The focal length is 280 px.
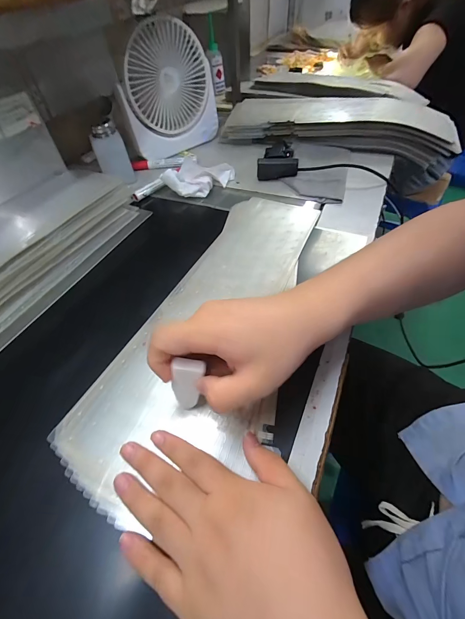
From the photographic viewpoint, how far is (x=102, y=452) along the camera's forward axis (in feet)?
0.759

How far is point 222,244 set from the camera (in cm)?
39.1

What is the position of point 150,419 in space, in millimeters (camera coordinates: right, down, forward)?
(-72, 95, 247)

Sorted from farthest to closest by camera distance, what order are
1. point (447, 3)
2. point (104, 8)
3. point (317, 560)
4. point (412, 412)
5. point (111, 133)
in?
point (447, 3) → point (412, 412) → point (111, 133) → point (104, 8) → point (317, 560)

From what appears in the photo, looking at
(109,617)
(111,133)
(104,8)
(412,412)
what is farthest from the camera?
(412,412)

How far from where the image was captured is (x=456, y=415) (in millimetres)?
399

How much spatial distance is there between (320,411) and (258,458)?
0.071 m

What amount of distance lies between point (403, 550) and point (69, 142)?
39.93 inches

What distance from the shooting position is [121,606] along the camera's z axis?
0.712ft

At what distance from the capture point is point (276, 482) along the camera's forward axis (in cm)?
19.3

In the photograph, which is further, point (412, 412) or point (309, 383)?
point (412, 412)

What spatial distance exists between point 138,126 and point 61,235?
0.307m

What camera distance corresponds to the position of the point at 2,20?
9.70 inches

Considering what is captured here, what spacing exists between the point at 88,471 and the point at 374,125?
0.663 meters

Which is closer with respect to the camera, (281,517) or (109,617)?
(281,517)

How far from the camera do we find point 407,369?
53.9cm

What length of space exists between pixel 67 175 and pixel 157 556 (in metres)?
0.512

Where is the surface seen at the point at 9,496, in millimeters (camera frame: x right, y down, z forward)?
(-222, 185, 280)

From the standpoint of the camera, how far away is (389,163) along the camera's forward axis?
0.526 m

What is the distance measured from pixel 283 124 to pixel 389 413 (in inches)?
23.58

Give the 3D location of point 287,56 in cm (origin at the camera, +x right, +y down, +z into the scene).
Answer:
(22.7, -104.9, 115.1)

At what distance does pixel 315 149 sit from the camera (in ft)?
1.836

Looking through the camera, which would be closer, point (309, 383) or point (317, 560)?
point (317, 560)
